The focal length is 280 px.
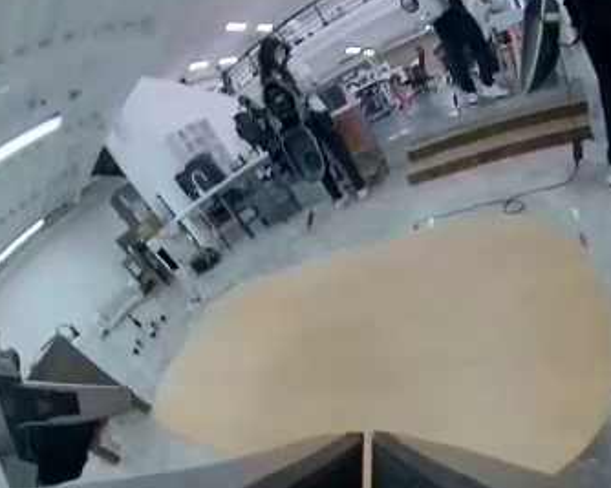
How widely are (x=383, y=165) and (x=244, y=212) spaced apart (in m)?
2.093

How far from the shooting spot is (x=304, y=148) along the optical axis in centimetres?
228.5

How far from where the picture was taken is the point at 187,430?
46.0cm

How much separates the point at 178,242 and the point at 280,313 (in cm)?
422.3

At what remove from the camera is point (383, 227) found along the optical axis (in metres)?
1.789

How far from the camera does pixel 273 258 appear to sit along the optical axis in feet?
8.346

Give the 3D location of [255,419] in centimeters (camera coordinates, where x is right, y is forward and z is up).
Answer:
(-9.0, 38.4, -27.0)

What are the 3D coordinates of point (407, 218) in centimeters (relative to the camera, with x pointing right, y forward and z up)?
(64.5, 171.3, 18.0)

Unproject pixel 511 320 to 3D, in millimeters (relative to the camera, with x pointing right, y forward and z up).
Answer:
(246, 264, -86)

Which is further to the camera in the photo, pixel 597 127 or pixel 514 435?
pixel 597 127

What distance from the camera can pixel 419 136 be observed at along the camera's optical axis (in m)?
2.452

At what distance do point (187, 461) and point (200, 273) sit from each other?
10.033 feet

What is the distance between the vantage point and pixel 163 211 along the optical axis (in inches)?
185.16

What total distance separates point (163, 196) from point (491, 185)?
170.36 inches

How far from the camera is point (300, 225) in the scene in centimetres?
290.6

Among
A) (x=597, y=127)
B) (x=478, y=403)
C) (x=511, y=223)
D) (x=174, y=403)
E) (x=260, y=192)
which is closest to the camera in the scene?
(x=478, y=403)

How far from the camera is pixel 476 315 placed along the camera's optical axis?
0.304 meters

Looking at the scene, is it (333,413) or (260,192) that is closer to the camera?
(333,413)

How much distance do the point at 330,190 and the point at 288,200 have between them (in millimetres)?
987

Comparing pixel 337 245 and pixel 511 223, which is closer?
pixel 511 223

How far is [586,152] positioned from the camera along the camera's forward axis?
46.06 inches

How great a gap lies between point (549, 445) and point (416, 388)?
0.158 m

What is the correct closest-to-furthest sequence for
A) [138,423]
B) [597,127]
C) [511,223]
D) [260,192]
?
[511,223] → [597,127] → [138,423] → [260,192]
